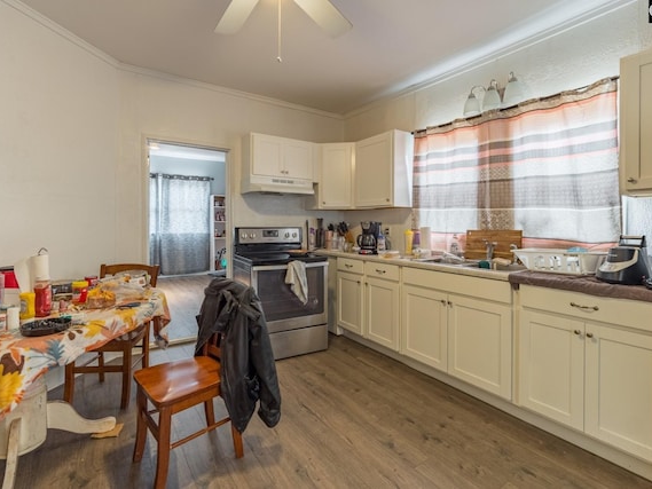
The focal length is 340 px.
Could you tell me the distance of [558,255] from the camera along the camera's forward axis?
2046 millimetres

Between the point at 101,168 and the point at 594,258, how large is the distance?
11.9ft

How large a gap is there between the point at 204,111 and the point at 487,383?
3454 mm

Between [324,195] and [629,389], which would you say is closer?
[629,389]

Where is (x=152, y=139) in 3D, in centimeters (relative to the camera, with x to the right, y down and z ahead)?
(-164, -100, 318)

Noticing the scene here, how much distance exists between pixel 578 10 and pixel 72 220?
3.84 meters

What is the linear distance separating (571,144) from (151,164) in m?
7.20

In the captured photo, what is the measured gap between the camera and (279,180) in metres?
3.54

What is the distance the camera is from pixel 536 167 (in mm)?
2466

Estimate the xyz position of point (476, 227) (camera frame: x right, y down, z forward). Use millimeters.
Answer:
(1277, -147, 2874)

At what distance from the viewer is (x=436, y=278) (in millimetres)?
2549

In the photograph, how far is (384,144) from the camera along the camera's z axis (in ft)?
11.1

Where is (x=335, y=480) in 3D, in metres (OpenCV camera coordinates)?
(0.04, 1.13, 1.61)

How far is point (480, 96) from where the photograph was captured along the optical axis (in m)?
2.83

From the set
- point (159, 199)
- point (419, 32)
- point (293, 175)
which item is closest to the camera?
point (419, 32)

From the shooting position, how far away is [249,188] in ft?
11.2

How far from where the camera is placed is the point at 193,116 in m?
3.37

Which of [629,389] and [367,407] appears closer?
[629,389]

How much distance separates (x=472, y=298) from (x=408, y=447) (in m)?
1.03

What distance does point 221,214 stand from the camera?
25.2 ft

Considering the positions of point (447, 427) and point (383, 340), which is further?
point (383, 340)

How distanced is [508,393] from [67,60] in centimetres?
387

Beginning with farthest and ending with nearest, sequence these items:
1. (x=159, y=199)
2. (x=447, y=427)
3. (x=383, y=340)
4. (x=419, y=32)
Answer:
(x=159, y=199) → (x=383, y=340) → (x=419, y=32) → (x=447, y=427)
